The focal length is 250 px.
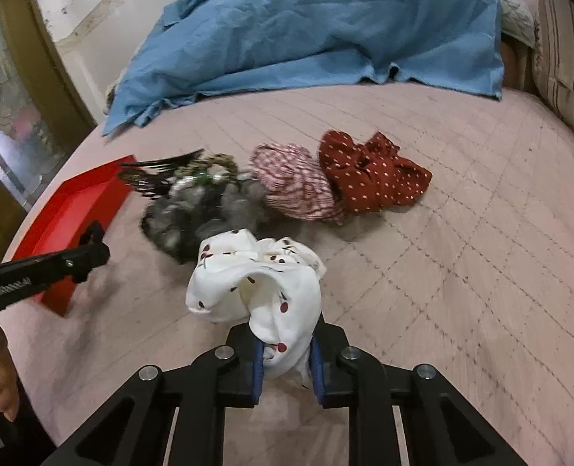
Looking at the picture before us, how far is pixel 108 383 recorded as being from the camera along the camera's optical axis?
12.5cm

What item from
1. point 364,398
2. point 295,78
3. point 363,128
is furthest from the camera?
point 295,78

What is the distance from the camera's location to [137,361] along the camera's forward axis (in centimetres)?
13.6

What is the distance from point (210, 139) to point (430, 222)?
0.965 feet

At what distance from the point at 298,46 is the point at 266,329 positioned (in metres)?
0.491

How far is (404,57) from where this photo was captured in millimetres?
353

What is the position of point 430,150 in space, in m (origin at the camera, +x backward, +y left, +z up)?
(-0.212, -0.146, 0.084)

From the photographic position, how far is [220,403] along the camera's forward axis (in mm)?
59

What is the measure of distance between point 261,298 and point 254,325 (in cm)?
1.1

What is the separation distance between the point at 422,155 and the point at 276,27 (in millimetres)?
380

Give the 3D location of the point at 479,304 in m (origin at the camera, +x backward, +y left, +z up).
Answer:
(-0.115, -0.119, -0.043)

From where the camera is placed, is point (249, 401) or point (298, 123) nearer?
point (249, 401)

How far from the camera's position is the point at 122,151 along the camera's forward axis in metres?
0.413

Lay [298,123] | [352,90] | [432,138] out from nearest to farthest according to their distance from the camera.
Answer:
[432,138], [298,123], [352,90]

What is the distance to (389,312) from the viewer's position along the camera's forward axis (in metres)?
0.132

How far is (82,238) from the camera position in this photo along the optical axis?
6.54 inches

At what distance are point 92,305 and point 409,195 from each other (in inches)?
11.62

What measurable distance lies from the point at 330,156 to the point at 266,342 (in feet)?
0.441

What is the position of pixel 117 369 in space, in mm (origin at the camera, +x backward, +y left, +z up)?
(-132, 126, -101)

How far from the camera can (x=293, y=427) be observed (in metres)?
0.100

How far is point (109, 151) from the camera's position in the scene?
44.6 centimetres

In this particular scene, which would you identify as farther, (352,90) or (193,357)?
(352,90)

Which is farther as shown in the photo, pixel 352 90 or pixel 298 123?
pixel 352 90
